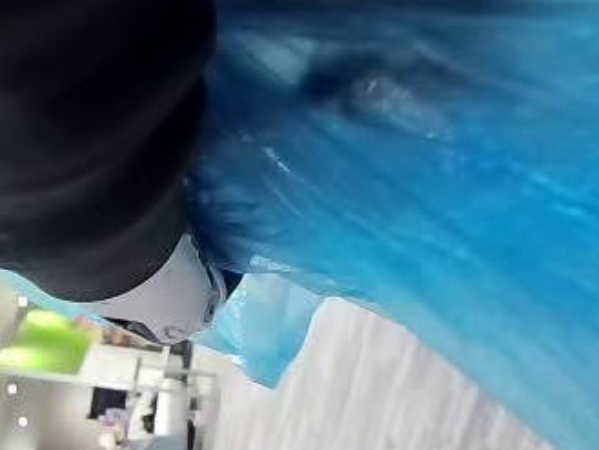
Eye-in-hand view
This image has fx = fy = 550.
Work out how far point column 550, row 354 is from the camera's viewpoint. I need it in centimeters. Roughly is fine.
I'd say 14 cm.
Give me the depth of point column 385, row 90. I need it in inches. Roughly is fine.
It's about 4 in away.
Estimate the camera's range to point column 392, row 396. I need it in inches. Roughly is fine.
Its depth is about 58 in.
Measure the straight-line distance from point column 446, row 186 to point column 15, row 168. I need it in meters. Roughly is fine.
Around 0.08 m, point to point.
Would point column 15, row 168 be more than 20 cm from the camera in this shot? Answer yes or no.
no
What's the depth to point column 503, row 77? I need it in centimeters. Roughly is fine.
Looks like 11 cm.
